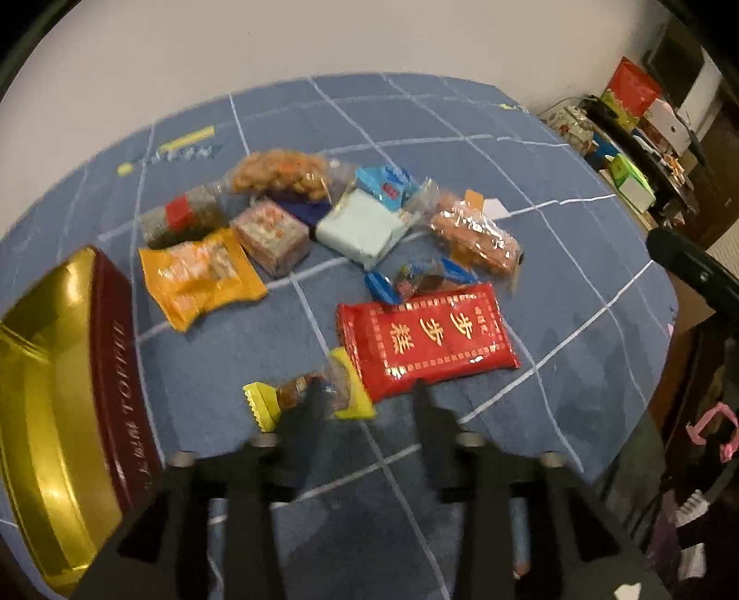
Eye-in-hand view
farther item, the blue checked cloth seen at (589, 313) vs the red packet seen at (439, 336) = blue checked cloth
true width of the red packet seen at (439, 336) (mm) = 51
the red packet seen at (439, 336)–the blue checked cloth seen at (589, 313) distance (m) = 0.159
